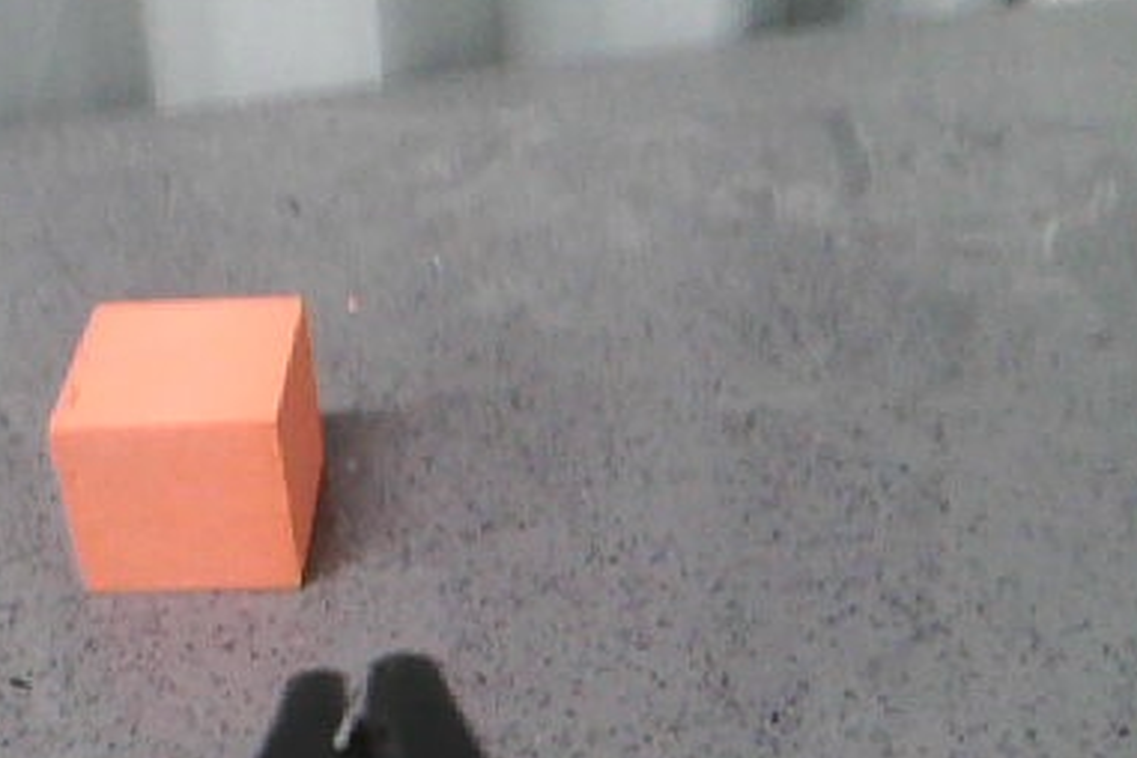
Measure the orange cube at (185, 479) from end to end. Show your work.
Actual size: about 8.0 cm
Edges: (181, 302), (189, 589)
Size in the image = sqrt((189 - 181)^2 + (589 - 302)^2) = 287 px
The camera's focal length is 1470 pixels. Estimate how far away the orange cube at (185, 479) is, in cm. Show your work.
Distance = focal length * actual size / size in the image = 1470 * 8.0 / 287 = 41.0 cm
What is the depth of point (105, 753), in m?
0.36
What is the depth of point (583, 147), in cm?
60.5
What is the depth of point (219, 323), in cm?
41.0
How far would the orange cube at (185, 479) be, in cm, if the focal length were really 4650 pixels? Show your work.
Distance = focal length * actual size / size in the image = 4650 * 8.0 / 287 = 129.6 cm
